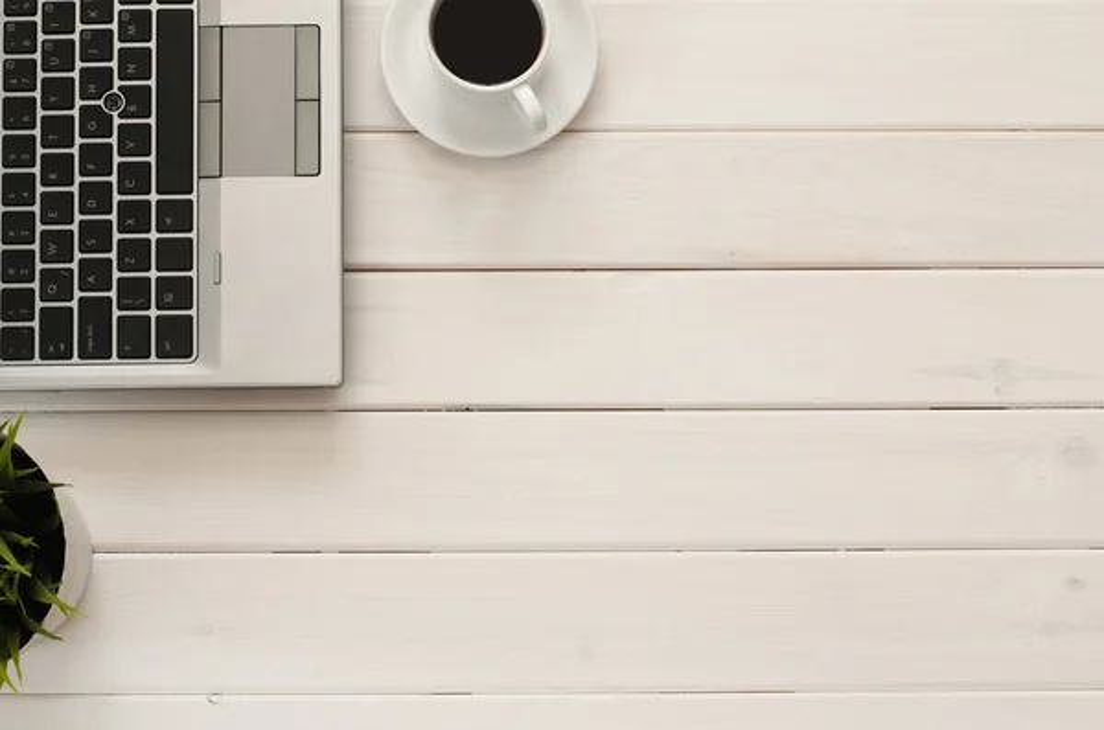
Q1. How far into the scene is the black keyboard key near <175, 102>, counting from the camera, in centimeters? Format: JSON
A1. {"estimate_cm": 84.3}

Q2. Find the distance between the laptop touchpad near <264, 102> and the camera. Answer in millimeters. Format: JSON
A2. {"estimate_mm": 848}

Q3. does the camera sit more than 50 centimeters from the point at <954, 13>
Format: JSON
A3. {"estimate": true}

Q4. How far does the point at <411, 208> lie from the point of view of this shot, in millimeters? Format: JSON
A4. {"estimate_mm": 870}

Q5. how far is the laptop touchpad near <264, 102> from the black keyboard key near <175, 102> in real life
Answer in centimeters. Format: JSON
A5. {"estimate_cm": 4.3}

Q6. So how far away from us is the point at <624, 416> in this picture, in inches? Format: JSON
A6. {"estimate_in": 34.2}

